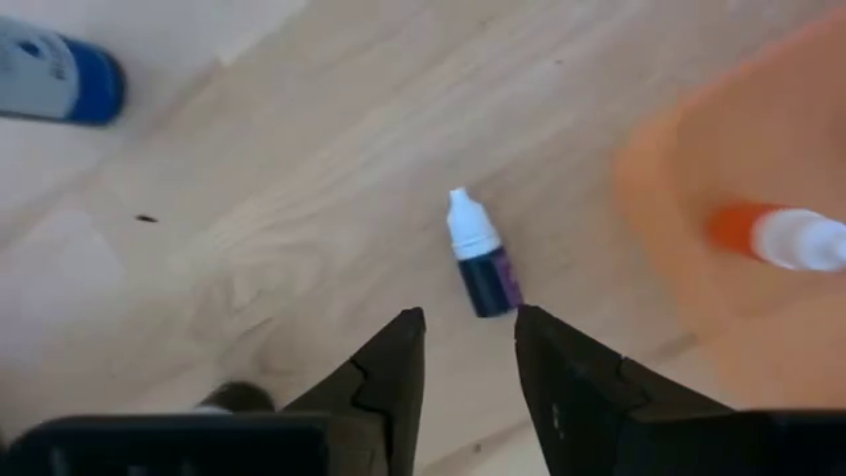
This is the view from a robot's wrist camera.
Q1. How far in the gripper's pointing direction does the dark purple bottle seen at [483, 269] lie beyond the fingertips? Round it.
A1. 5cm

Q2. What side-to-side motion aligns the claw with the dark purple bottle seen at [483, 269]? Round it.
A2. right 1cm

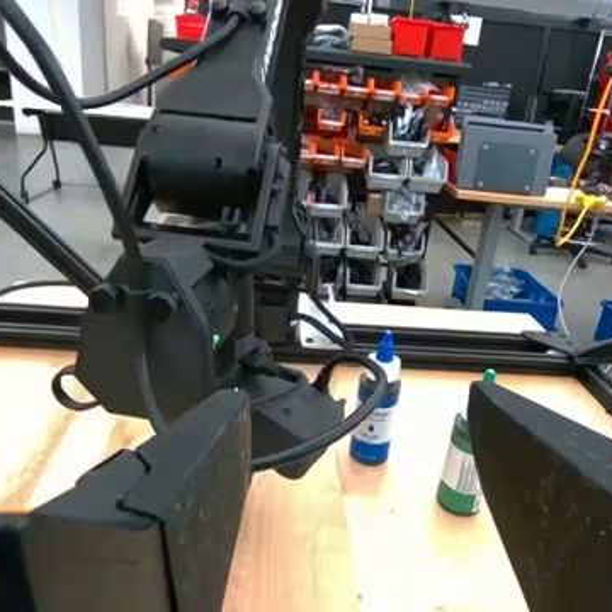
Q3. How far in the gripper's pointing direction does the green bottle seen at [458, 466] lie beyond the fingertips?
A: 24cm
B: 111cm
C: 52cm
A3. A

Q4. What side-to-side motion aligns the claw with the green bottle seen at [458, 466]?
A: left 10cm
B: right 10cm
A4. B

